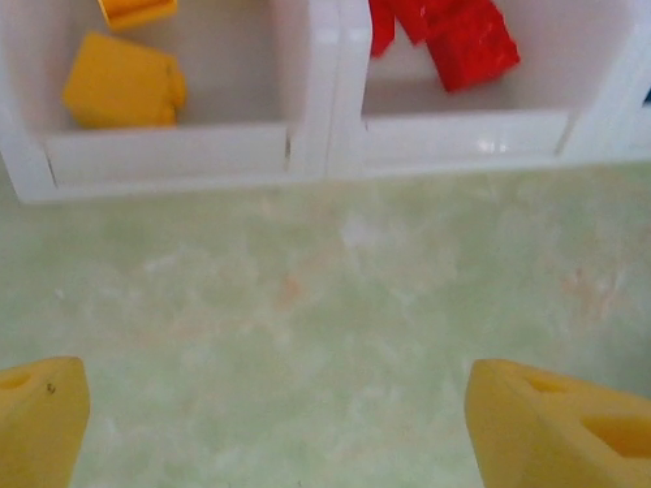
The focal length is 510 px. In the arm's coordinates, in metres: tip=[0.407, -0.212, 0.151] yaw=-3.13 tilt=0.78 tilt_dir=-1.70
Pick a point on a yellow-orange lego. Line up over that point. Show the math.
Yellow-orange lego: at (124, 85)
Where the gripper would land: (235, 338)
Error right in the picture ≈ -0.050 m
Error up in the picture ≈ 0.098 m
Picture right, in the arm's axes = (cos(yaw), sin(yaw)) = (cos(-3.13), sin(-3.13)) = (-1.000, -0.012)
Picture up, in the arm's axes = (-sin(yaw), cos(yaw)) = (0.012, -1.000)
Move = error right · picture right + error up · picture up = -0.050 · (-1.000, -0.012) + 0.098 · (0.012, -1.000) = (0.051, -0.097) m
New position = tip + move = (0.407, -0.212) + (0.051, -0.097) = (0.458, -0.309) m
Length of the move = √(0.051² + (-0.097)²) = 0.110 m
Lined up to begin with (within 0.02 m)? 0.110 ≥ 0.02, so no
